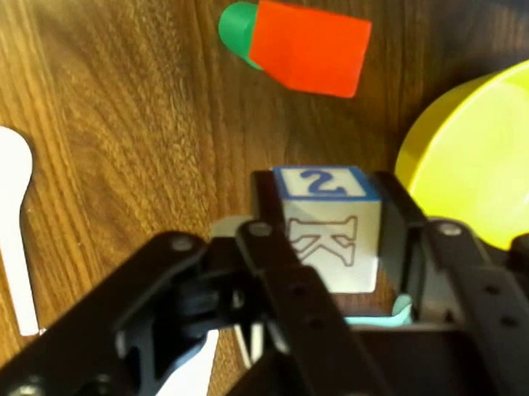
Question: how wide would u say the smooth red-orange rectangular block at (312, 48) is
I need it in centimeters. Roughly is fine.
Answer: about 3 centimeters

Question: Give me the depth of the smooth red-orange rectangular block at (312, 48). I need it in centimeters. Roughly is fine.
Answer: about 20 centimeters

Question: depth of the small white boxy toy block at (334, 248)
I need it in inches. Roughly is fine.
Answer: about 6 inches

